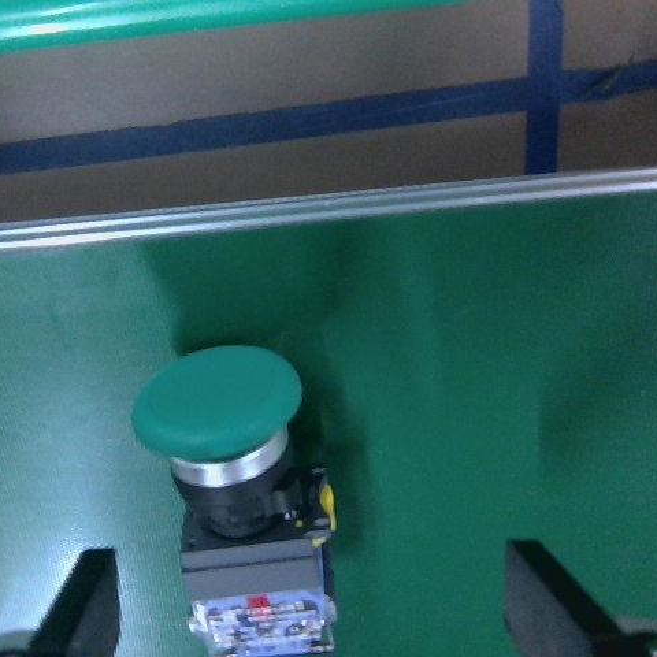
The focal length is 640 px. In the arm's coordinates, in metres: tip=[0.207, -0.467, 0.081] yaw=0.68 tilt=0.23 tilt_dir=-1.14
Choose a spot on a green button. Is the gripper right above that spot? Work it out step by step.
Green button: pixel (216, 404)
Going straight down, the gripper lands at: (306, 557)
Gap right in the picture ≈ -0.020 m
Gap up in the picture ≈ 0.045 m
Picture right, in the arm's axes = (cos(yaw), sin(yaw)) = (cos(0.68), sin(0.68)) = (0.778, 0.629)
Picture up, in the arm's axes = (-sin(yaw), cos(yaw)) = (-0.629, 0.778)
Move = gap right × picture right + gap up × picture up = -0.020 × (0.778, 0.629) + 0.045 × (-0.629, 0.778) = (-0.044, 0.022) m
Target = tip + move = (0.207, -0.467) + (-0.044, 0.022) = (0.163, -0.445) m
Distance to move = √((-0.044)² + 0.022²) = 0.049 m
Lined up (within 0.02 m)? 0.049 ≥ 0.02, so no
